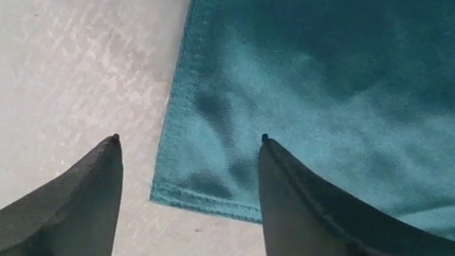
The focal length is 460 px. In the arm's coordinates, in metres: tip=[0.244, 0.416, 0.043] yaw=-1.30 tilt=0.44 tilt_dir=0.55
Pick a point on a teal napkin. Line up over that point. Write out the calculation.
Teal napkin: pixel (413, 29)
Spot straight below the gripper: (199, 107)
Offset right in the image ≈ 0.071 m
Offset up in the image ≈ 0.033 m
Image right, in the arm's axes = (cos(yaw), sin(yaw)) = (cos(-1.30), sin(-1.30)) = (0.267, -0.964)
Image up, in the arm's axes = (-sin(yaw), cos(yaw)) = (0.964, 0.267)
Move = offset right * image right + offset up * image up = 0.071 * (0.267, -0.964) + 0.033 * (0.964, 0.267) = (0.051, -0.060) m
New position = tip + move = (0.244, 0.416) + (0.051, -0.060) = (0.295, 0.356) m
Distance to move = sqrt(0.051^2 + (-0.060)^2) = 0.079 m
Lined up before moving (within 0.02 m)? 0.079 >= 0.02, so no
